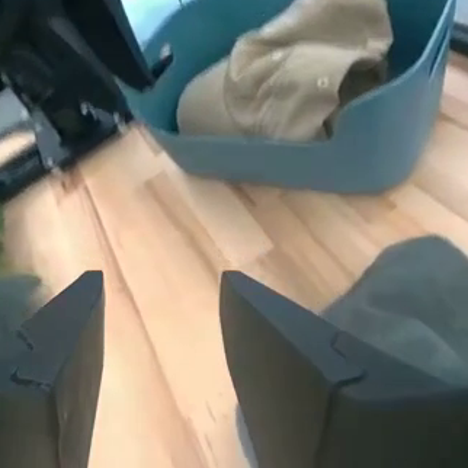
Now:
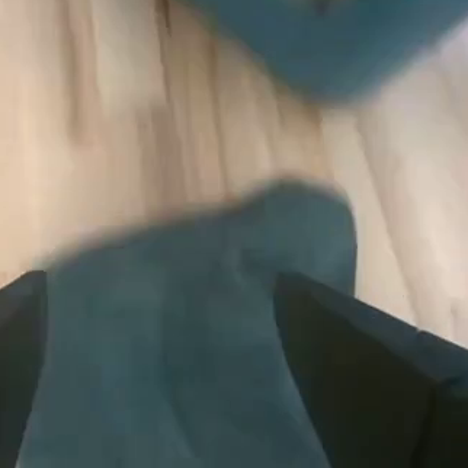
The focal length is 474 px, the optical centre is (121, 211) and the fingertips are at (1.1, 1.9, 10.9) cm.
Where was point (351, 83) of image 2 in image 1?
[394, 167]
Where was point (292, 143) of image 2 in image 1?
[380, 225]
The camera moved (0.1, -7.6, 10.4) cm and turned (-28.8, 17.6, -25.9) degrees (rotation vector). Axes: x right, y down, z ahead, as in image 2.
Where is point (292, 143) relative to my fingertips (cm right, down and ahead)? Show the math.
Same point in image 1: (380, 225)
Lens distortion: small
Corrected for the turn = (380, 225) rotated by (28.8, -17.6, 25.9) degrees = (248, 69)
Disparity in y = 69 − 143 = -74 px
Pixels from centre = 69 − 211 = -142 px
Depth = (focal length × move down − pixels from centre × move ahead) ÷ disparity = (474 × (-7.6) − (-142) × 10.4) ÷ (-74) = (-3602.4 − (-1476.8)) ÷ (-74) = -2125.6 ÷ (-74) = 28.7 cm
Right of the camera = (x − centre x) × depth ÷ focal length = (292 − 121) × 28.7 ÷ 474 = 10.4 cm
Down from the camera = (y − centre y) × depth ÷ focal length = (143 − 211) × 28.7 ÷ 474 = -4.1 cm
Offset = (right, down, depth) − fingertips = (10.4, -4.1, 28.7) − (1.1, 1.9, 10.9) = (9.3, -6.0, 17.8) cm
Would closing now pinch that exact spot? no
